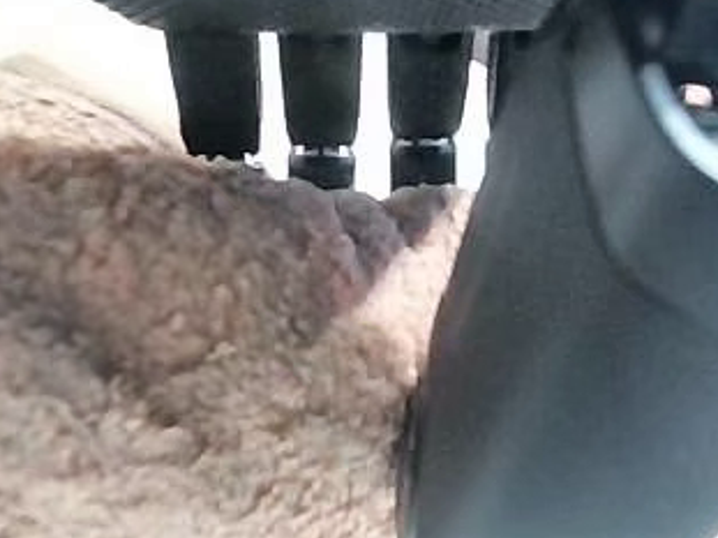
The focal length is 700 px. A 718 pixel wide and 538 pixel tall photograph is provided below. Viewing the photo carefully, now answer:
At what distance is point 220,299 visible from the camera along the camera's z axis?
0.304 ft

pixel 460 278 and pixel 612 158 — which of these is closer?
pixel 612 158

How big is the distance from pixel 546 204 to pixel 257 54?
6.1 centimetres

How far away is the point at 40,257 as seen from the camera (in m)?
0.094

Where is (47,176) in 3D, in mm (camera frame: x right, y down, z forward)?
(-41, -12, 93)

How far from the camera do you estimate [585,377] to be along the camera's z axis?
6.9 centimetres

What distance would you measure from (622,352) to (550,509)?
24 mm

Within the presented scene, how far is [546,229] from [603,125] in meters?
0.012

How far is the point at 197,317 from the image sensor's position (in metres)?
0.093

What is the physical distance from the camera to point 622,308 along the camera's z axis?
63mm

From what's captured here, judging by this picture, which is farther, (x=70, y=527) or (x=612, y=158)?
(x=70, y=527)

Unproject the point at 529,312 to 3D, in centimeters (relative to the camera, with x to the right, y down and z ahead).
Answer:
(1.7, 0.4, 7.1)

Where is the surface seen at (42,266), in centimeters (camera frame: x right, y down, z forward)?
(-4.1, 0.0, 9.4)

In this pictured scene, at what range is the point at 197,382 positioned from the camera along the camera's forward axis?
9.4 centimetres

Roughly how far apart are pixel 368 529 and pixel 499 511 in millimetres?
21

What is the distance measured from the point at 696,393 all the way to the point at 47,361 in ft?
0.254

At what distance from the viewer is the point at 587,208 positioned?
6.1 centimetres

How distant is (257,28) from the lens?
8.2 cm

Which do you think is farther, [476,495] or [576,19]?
[476,495]

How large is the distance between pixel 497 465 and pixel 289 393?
0.093 ft

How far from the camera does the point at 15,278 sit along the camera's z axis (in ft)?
0.308
